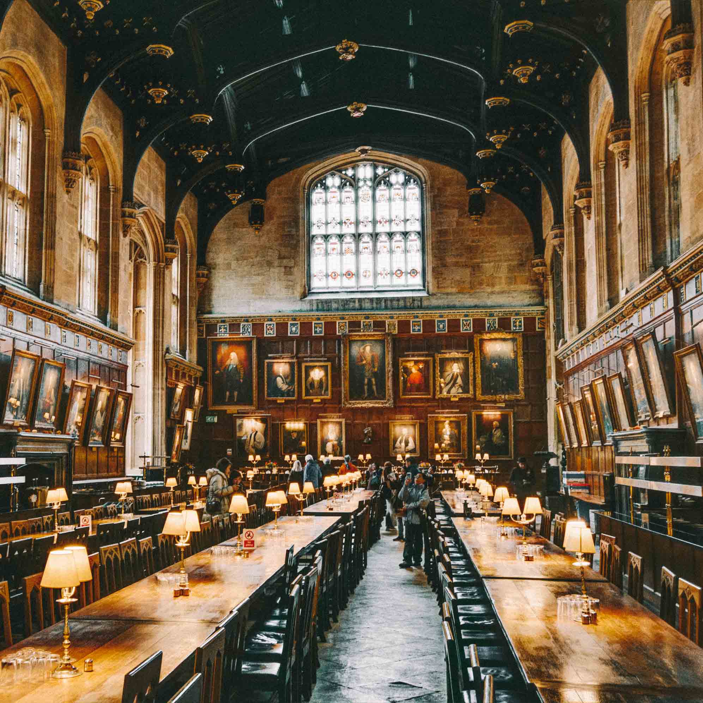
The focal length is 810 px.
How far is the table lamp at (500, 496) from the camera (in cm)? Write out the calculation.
Opposite edges: (507, 486), (494, 504)
Real size: about 25.8 cm
Size in pixels = sqrt((507 - 494)^2 + (504 - 486)^2) = 22 px
Distance = focal length * real size / size in pixels = 810 * 25.8 / 22 = 949.9 cm
